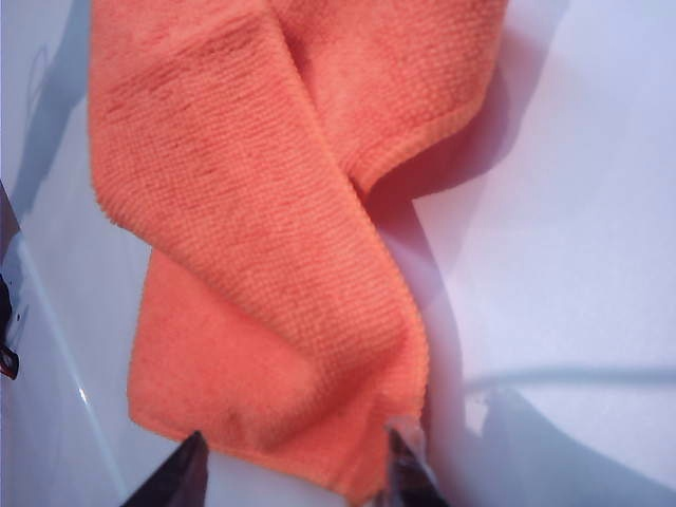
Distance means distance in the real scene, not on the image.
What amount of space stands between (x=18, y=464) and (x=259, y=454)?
1.007 ft

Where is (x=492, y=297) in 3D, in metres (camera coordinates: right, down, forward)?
(0.039, 0.012, 0.126)

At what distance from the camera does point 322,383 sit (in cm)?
12.4

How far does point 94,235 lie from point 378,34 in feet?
0.79

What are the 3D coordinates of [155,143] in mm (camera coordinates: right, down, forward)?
(-54, -32, 139)

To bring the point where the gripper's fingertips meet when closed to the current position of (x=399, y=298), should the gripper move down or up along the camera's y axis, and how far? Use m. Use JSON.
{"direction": "up", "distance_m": 0.025}

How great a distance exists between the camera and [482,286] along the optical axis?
0.13 m

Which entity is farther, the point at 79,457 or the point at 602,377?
the point at 79,457

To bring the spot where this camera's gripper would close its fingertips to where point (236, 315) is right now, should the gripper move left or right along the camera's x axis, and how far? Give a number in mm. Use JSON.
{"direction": "left", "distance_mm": 26}

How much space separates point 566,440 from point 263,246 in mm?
86

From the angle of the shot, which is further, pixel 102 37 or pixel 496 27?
pixel 102 37

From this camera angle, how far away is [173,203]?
0.13 metres

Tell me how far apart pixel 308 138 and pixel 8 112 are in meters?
0.43

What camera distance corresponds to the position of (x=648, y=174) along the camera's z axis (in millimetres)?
106

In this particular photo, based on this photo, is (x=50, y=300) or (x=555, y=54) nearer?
(x=555, y=54)

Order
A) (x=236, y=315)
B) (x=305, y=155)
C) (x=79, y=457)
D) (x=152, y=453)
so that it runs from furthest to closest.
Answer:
(x=79, y=457) → (x=152, y=453) → (x=236, y=315) → (x=305, y=155)

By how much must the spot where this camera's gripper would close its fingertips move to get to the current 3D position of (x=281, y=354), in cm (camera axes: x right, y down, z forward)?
(-0.9, -0.8, 3.9)

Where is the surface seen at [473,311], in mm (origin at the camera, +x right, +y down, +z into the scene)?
(35, 16, 129)

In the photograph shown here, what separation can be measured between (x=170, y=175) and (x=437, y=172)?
0.08 metres

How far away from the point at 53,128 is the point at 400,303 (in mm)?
344

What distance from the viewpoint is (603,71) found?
0.12m

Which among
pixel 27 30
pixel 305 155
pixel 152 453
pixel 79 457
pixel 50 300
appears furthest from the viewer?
pixel 27 30

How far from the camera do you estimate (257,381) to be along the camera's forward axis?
0.14m

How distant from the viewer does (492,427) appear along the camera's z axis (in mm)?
123

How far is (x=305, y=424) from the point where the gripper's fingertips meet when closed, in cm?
4.0

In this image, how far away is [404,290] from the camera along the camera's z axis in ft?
0.40

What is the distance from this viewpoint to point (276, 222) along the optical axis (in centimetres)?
12.6
